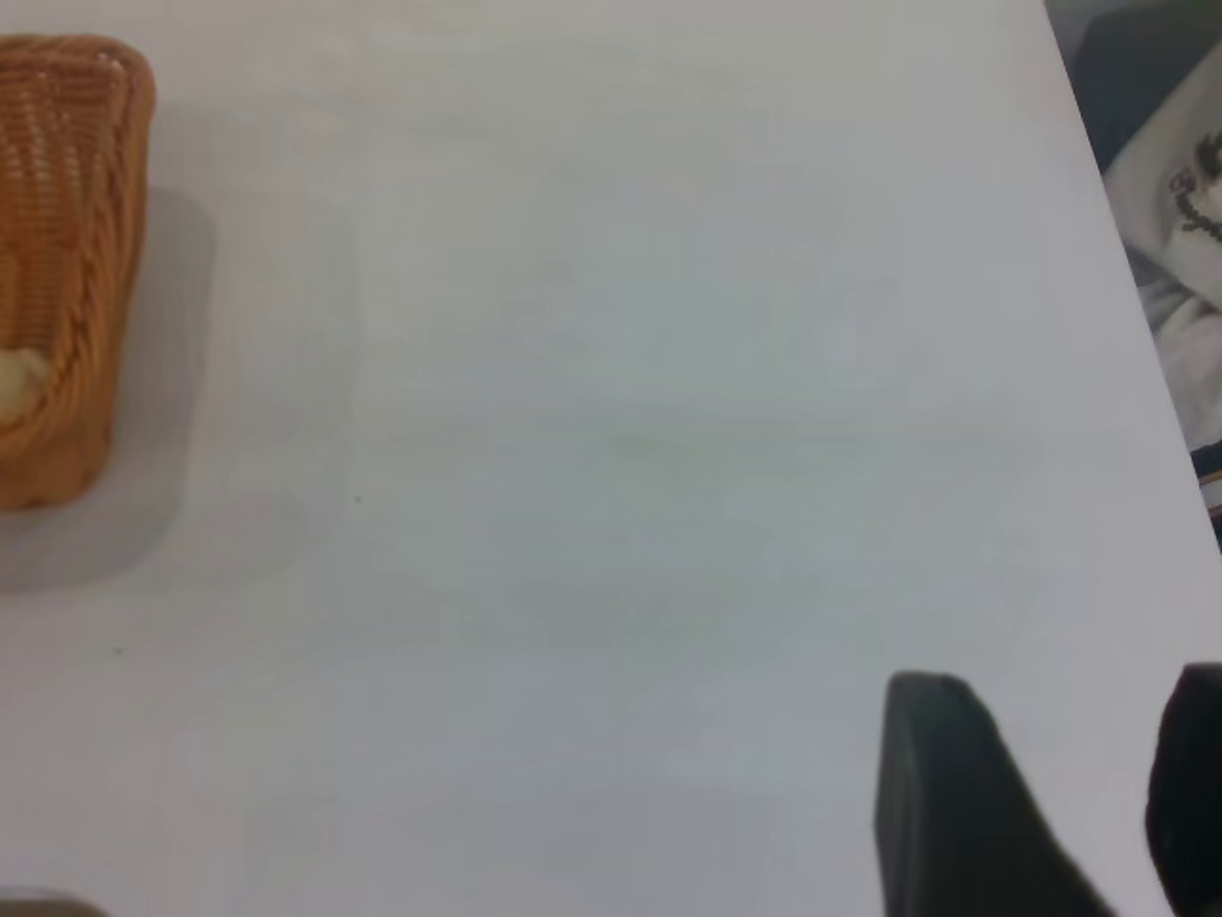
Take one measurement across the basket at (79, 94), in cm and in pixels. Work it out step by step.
Real span ≈ 18.2 cm
Edges: (77, 37), (77, 493)
Apparent span = 493 - 37 = 456 px
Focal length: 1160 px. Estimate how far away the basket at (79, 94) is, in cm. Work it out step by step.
Distance from the camera = focal length × real span / apparent span = 1160 × 18.2 / 456 = 46.3 cm
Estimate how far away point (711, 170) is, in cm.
57.6
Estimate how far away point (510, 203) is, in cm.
55.6
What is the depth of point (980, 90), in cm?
61.8
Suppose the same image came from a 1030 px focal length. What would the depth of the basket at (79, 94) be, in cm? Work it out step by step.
Distance from the camera = focal length × real span / apparent span = 1030 × 18.2 / 456 = 41.1 cm
